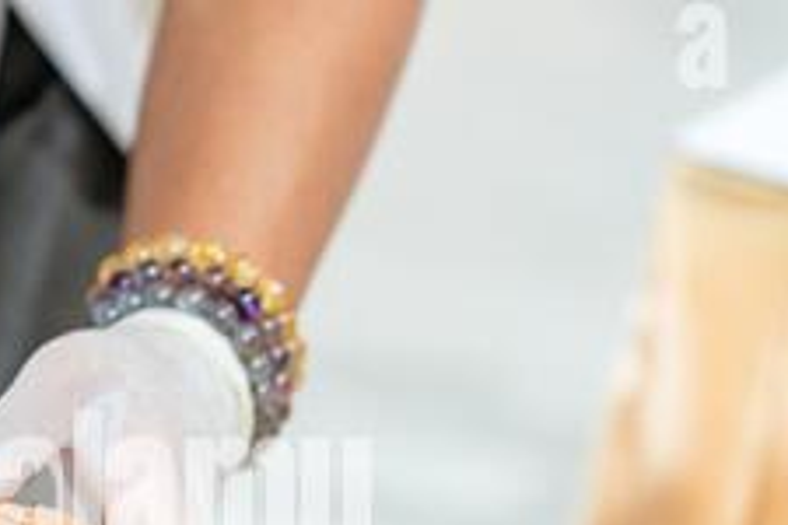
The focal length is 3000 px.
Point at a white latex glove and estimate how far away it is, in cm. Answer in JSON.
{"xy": [117, 435], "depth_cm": 81.2}
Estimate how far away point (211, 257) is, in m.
0.895
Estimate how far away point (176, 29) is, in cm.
95.3
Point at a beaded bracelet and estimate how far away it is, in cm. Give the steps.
Pixel: (218, 306)
Edges: (124, 250), (302, 376)
Size in the image = √((302 - 124)² + (376 - 250)²) = 218 px
Physical size ≈ 6.5 cm
Distance = focal length × physical size / size in the image = 3000 × 6.5 / 218 = 89.4 cm
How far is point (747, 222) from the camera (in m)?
1.105
